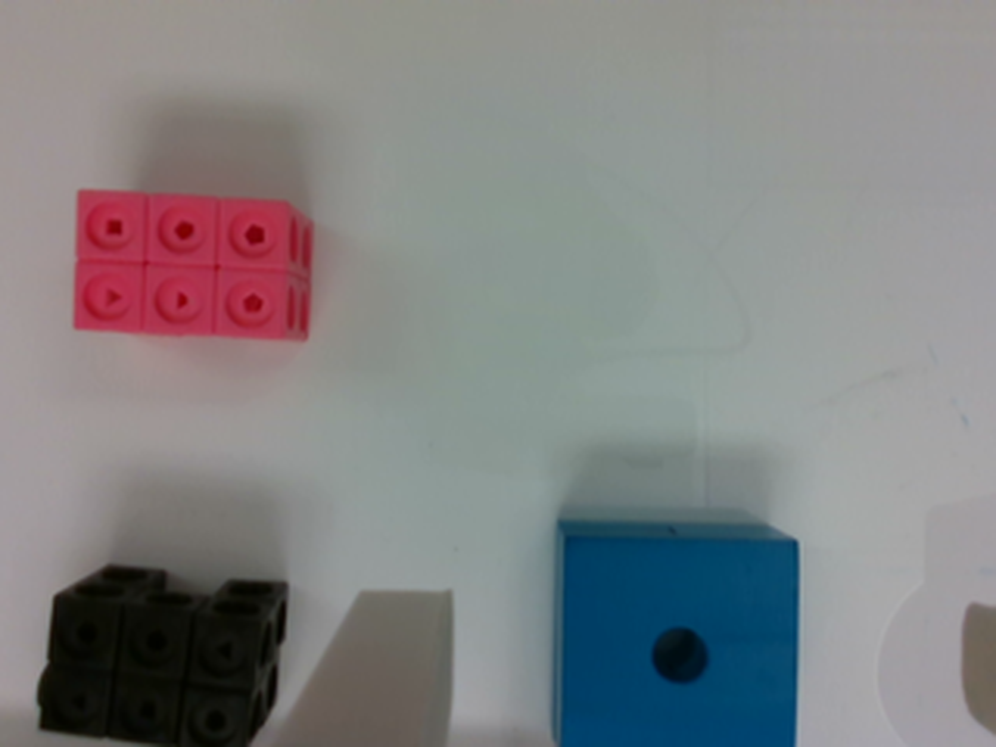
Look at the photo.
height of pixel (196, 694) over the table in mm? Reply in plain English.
Its height is 38 millimeters.
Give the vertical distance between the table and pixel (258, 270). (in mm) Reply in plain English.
It's 37 millimeters up.
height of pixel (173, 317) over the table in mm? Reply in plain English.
Its height is 36 millimeters.
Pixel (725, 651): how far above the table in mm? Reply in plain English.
It's 30 millimeters up.
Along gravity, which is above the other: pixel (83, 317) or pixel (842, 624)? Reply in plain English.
It's pixel (83, 317).
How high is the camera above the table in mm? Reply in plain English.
It's 312 millimeters up.
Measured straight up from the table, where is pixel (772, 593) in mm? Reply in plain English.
Its height is 31 millimeters.
